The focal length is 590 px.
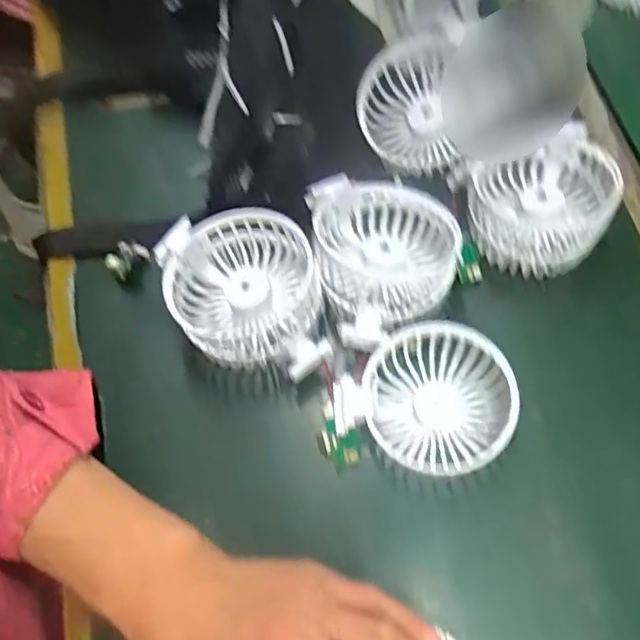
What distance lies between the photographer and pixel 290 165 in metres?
0.394

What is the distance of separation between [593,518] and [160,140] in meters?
0.410

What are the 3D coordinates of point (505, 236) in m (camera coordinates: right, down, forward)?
(0.119, -0.052, 0.371)

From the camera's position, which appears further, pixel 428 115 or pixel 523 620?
pixel 428 115

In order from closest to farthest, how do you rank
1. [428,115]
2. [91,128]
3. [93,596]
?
[93,596]
[428,115]
[91,128]

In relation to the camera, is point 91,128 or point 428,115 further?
point 91,128

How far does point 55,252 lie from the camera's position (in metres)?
0.441

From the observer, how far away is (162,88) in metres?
0.486

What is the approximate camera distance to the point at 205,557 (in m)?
0.304

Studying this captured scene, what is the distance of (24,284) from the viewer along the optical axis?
1.346 meters

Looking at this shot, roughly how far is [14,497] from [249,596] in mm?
122

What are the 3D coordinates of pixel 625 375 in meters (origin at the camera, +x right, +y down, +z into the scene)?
(0.194, 0.036, 0.356)

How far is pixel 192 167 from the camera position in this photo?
1.495 feet

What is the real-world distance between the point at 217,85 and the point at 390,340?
0.659 ft

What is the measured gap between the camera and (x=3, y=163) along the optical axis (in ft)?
3.675

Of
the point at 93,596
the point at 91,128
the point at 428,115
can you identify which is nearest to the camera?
the point at 93,596

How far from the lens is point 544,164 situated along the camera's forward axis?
0.400m

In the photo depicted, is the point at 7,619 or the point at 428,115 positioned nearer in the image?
the point at 7,619

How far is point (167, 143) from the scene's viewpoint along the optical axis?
48.0cm

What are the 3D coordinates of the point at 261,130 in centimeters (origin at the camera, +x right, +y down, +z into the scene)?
(-3.5, -11.9, 39.6)

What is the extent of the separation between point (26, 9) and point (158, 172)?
48.2 cm

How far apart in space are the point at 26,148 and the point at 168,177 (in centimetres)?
73.6

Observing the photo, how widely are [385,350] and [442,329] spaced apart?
0.037 metres
